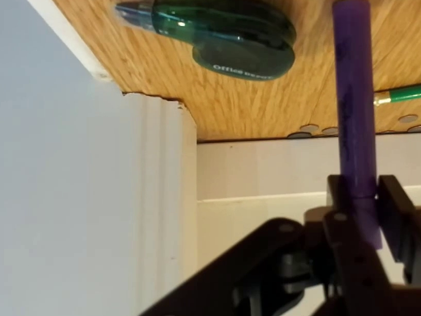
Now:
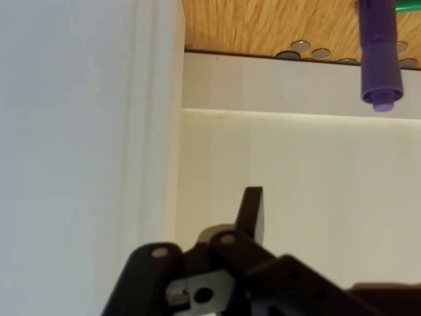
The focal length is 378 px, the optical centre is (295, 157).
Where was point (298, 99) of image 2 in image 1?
[312, 178]
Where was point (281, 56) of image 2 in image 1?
[292, 136]
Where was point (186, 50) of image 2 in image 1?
[200, 142]
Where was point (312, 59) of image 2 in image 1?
[323, 135]
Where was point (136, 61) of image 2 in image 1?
[148, 189]
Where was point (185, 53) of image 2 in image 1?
[198, 146]
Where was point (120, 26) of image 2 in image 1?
[131, 158]
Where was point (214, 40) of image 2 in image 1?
[226, 132]
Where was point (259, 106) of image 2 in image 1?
[275, 189]
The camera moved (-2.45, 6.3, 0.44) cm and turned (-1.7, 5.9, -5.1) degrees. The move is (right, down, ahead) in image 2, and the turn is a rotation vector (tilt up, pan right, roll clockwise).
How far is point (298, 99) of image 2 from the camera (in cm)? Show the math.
In image 1: (312, 178)
Lens distortion: small
Without the rotation = (312, 178) rotated by (1.7, -5.9, 5.1) degrees = (272, 166)
Disparity in y = 166 − 99 = 67 px
Pixels from centre = 166 − 157 = 9 px
Depth = (focal length × move down − pixels from centre × move ahead) / disparity = (378 × 6.3 − 9 × 0.44) / 67 = (2381.4 − 3.96) / 67 = 2377.44 / 67 = 35.5 cm
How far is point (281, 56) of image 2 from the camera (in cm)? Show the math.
In image 1: (292, 136)
Lens distortion: small
Without the rotation = (292, 136) rotated by (1.7, -5.9, 5.1) degrees = (255, 123)
Disparity in y = 123 − 56 = 67 px
Pixels from centre = 123 − 157 = -34 px
Depth = (focal length × move down − pixels from centre × move ahead) / disparity = (378 × 6.3 − (-34) × 0.44) / 67 = (2381.4 − (-14.96)) / 67 = 2396.36 / 67 = 35.8 cm
